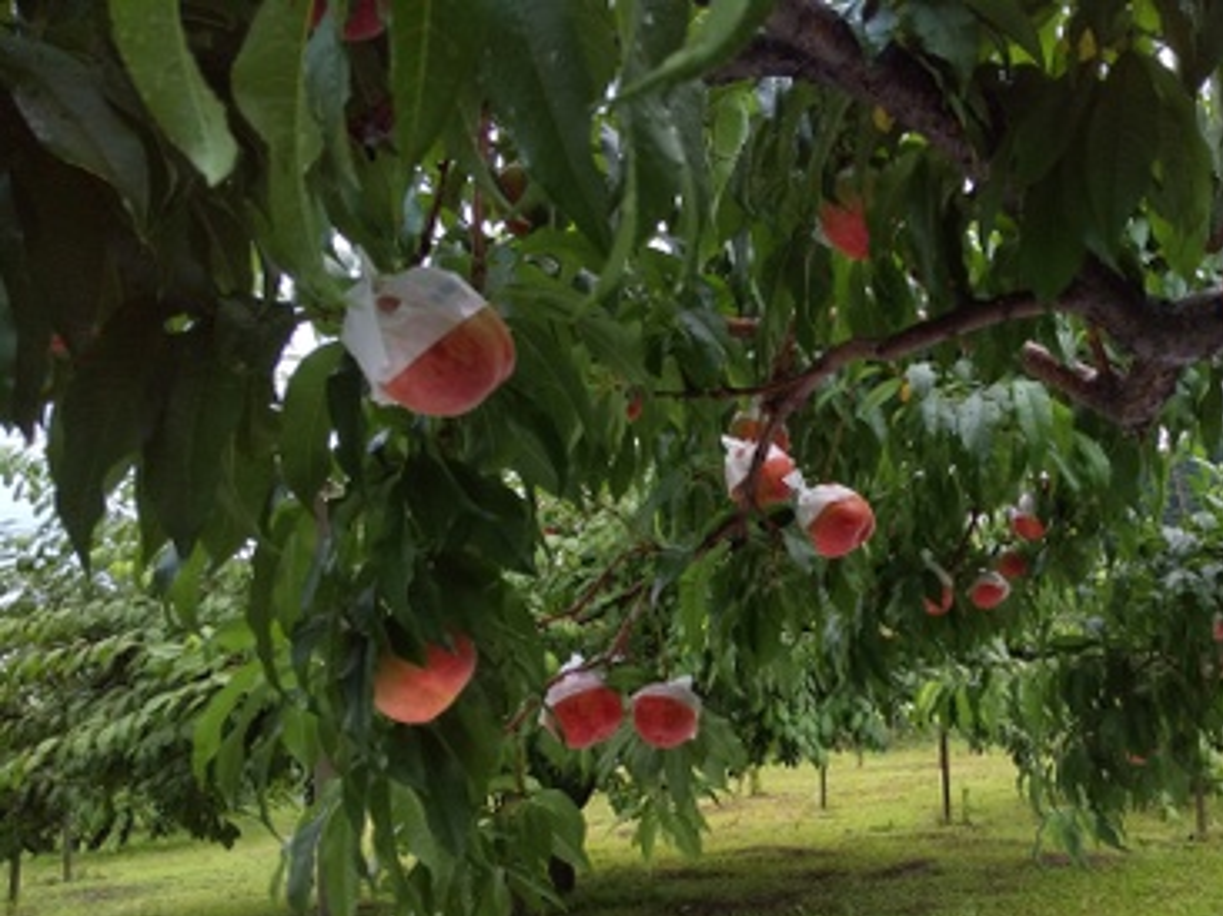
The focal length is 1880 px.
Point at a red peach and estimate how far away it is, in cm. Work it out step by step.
Position in the image: (456, 369)
Edge pixels: (402, 406), (509, 332)
Apparent size = √((509 - 402)² + (406 - 332)²) = 130 px
Real size ≈ 7.8 cm
Distance = focal length · real size / apparent size = 1880 · 7.8 / 130 = 112.8 cm
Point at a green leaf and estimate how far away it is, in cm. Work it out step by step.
Position in the image: (108, 416)
Edge pixels: (68, 533), (148, 305)
Apparent size = √((148 - 68)² + (533 - 305)²) = 242 px
Real size ≈ 12.0 cm
Distance = focal length · real size / apparent size = 1880 · 12.0 / 242 = 93.2 cm
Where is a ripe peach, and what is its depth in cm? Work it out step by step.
Position in the image: (429, 342)
Edge pixels: (349, 302), (506, 379)
Apparent size = √((506 - 349)² + (379 - 302)²) = 175 px
Real size ≈ 10.2 cm
Distance = focal length · real size / apparent size = 1880 · 10.2 / 175 = 109.6 cm
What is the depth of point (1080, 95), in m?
1.192
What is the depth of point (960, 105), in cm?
121.1
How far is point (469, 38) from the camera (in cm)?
71.2
